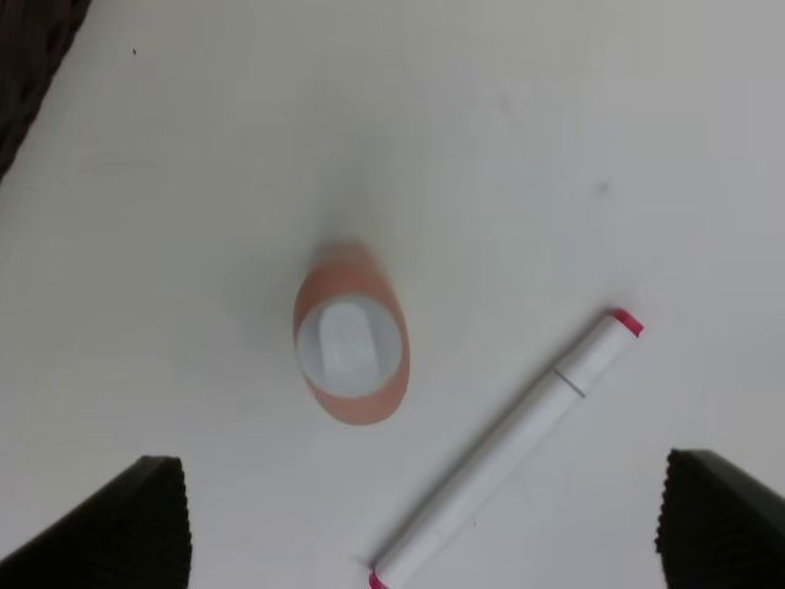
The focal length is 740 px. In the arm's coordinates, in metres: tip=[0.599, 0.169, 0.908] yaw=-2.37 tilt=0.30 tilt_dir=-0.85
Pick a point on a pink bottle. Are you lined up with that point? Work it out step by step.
Pink bottle: at (352, 334)
Spot straight below the gripper: (399, 332)
Error right in the image ≈ -0.012 m
Error up in the image ≈ 0.016 m
Image right, in the arm's axes = (cos(yaw), sin(yaw)) = (cos(-2.37), sin(-2.37)) = (-0.717, -0.697)
Image up, in the arm's axes = (-sin(yaw), cos(yaw)) = (0.697, -0.717)
Move = error right × image right + error up × image up = -0.012 × (-0.717, -0.697) + 0.016 × (0.697, -0.717) = (0.020, -0.003) m
Target = tip + move = (0.599, 0.169) + (0.020, -0.003) = (0.619, 0.166) m
Length of the move = √(0.020² + (-0.003)²) = 0.02022 m
Lined up (within 0.02 m)? 0.02022 ≥ 0.02, so no
